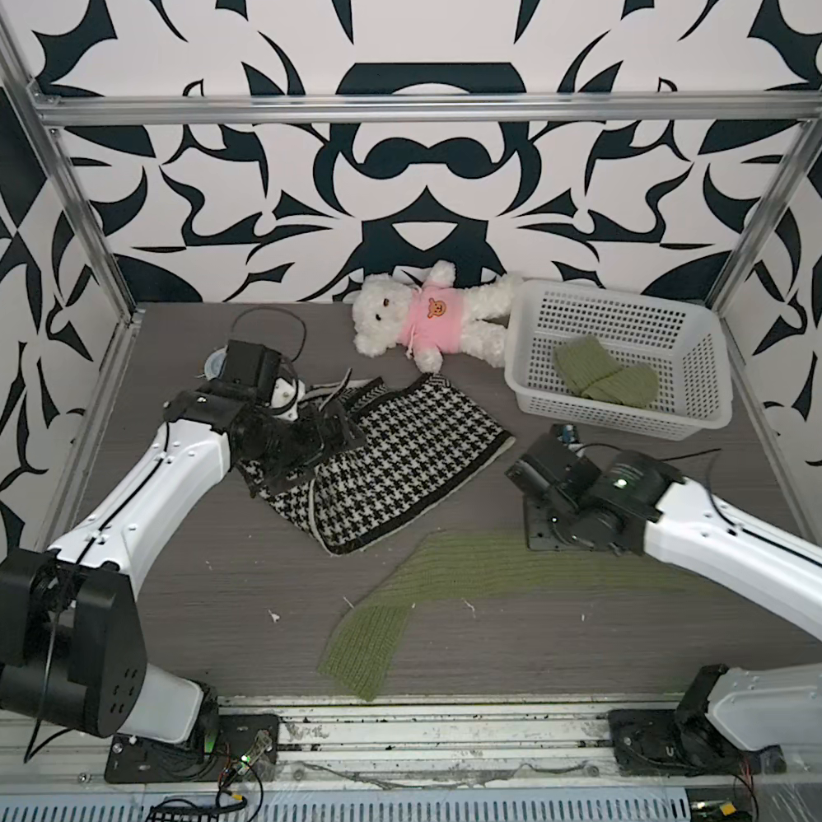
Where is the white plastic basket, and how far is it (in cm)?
(545, 319), 115.8 cm
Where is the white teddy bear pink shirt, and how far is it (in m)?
(434, 318), 1.094 m
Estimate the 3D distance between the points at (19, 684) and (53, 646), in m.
0.067
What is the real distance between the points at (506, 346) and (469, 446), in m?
0.177
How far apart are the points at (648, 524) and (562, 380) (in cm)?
58.1
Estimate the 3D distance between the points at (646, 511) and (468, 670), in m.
0.412
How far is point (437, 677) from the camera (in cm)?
81.1
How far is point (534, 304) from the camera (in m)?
1.137
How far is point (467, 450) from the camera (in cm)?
100.3
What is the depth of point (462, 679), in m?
0.806
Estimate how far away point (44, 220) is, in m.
0.996
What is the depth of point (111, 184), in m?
1.054
